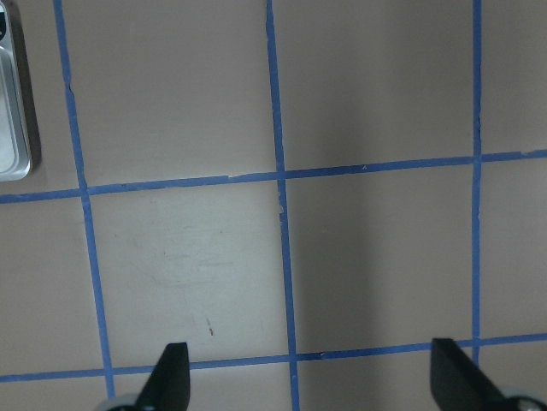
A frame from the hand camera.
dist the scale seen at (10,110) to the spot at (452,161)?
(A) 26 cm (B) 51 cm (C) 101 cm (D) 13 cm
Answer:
(B) 51 cm
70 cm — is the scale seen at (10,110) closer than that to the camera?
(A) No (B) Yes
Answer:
(B) Yes
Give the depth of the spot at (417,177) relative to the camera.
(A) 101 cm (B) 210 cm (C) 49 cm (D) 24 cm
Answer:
(C) 49 cm
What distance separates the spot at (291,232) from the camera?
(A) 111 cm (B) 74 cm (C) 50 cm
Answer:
(C) 50 cm
